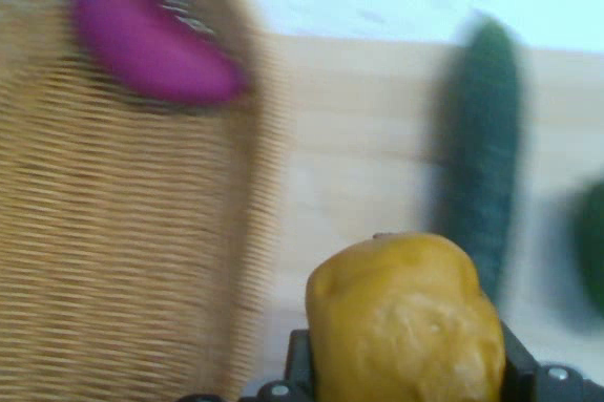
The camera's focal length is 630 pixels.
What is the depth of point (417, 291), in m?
0.15
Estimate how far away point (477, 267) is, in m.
0.31
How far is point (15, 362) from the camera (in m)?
0.35
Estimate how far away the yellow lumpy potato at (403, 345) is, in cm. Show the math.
True size ≈ 4.6 cm
Edge pixels: (314, 353), (502, 338)
Apparent size = √((502 - 314)² + (353 - 338)²) = 189 px
Depth = focal length · true size / apparent size = 630 · 4.6 / 189 = 15.3 cm
